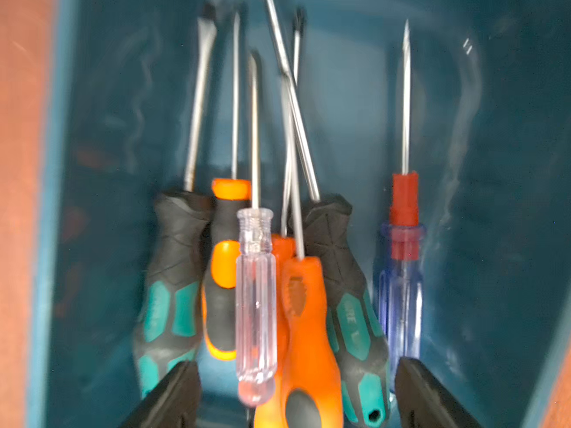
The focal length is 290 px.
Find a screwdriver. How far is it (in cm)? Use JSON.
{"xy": [167, 329], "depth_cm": 12.5}
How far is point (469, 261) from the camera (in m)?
0.133
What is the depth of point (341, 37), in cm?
13.6
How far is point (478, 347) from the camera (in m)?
0.120
